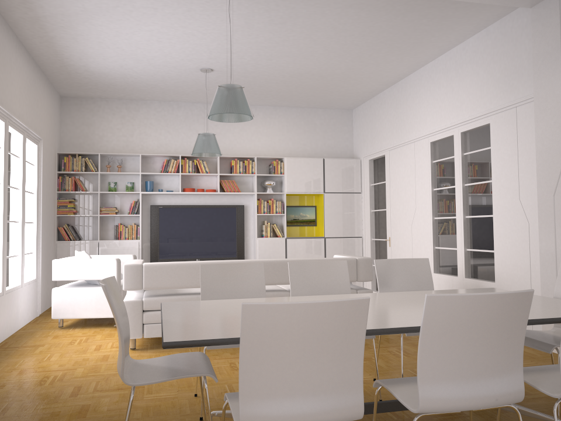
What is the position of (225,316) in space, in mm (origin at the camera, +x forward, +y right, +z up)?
(2730, -289, -556)

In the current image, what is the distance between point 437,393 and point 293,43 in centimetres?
529

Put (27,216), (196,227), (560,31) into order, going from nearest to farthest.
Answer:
(560,31) → (27,216) → (196,227)

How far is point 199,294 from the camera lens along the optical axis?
529cm

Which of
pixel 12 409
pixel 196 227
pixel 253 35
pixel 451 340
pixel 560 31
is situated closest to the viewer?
pixel 451 340

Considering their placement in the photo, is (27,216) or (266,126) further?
(266,126)

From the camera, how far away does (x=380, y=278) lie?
4.05 m

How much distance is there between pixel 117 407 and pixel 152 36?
172 inches

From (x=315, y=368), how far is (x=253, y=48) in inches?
216

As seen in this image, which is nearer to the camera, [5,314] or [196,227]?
[5,314]

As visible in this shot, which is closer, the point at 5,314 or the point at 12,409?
the point at 12,409

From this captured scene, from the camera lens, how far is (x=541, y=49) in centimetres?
493

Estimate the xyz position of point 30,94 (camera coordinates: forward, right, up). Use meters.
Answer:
(6.79, -3.28, 1.52)

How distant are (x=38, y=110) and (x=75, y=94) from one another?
65.9 inches

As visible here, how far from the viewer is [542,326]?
4.95 meters

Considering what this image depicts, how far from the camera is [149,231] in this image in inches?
360

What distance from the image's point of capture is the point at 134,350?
5131mm

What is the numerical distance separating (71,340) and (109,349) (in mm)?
761

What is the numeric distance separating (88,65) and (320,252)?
16.3 feet

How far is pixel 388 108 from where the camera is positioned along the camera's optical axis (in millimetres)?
8594

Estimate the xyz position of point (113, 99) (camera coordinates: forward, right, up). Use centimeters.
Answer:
(916, -295, 196)

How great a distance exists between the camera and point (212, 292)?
3.74 metres

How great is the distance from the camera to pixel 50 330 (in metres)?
6.25
